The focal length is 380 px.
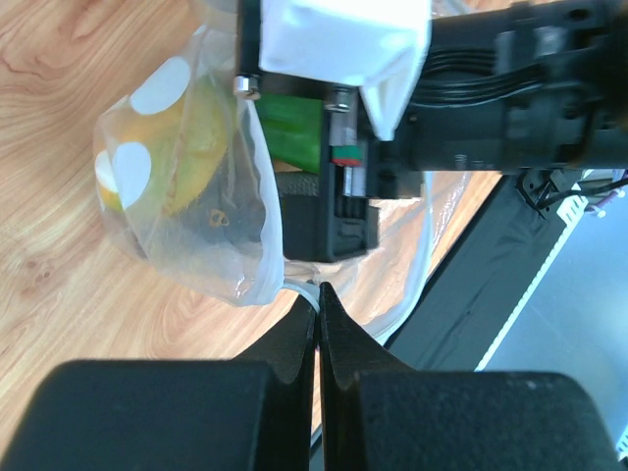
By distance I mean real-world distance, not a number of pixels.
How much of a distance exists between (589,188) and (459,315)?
244 mm

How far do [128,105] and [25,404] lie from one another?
0.734ft

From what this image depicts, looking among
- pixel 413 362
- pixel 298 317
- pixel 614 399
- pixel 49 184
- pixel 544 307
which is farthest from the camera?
pixel 614 399

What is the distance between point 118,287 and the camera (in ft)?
0.933

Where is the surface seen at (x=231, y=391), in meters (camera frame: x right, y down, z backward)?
(-0.007, 0.013, -0.031)

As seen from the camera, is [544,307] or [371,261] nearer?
[371,261]

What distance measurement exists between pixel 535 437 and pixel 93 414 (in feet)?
0.113

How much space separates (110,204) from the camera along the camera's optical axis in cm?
26.1

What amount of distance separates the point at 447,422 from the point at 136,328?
30.9 cm

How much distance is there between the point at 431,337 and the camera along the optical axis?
406 millimetres

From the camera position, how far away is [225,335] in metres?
0.321

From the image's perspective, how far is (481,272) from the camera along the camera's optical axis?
42.4 cm

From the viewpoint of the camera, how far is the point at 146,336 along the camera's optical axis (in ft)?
0.973

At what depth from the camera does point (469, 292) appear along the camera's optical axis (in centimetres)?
42.0

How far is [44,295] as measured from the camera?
26.6cm

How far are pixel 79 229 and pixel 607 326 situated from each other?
0.641m

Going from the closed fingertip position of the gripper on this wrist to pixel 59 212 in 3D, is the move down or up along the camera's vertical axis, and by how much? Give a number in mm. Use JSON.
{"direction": "up", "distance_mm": 38}

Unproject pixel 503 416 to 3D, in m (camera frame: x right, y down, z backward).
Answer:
(0.015, 0.014, -0.030)

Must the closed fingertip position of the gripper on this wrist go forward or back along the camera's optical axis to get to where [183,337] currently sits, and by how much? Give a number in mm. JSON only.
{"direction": "forward", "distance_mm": 159}

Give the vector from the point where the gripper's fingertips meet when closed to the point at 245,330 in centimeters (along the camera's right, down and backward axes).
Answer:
(-6.3, 5.8, -17.9)

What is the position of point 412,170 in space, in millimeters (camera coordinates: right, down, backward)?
(38, -28, -159)

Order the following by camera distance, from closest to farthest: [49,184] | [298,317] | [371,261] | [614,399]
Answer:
[298,317]
[49,184]
[371,261]
[614,399]

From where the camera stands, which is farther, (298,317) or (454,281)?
(454,281)

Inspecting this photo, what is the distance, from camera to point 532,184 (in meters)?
0.436

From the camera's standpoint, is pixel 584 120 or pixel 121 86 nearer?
pixel 584 120

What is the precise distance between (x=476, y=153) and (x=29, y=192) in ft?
0.916

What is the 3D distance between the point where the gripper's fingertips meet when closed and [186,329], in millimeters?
199
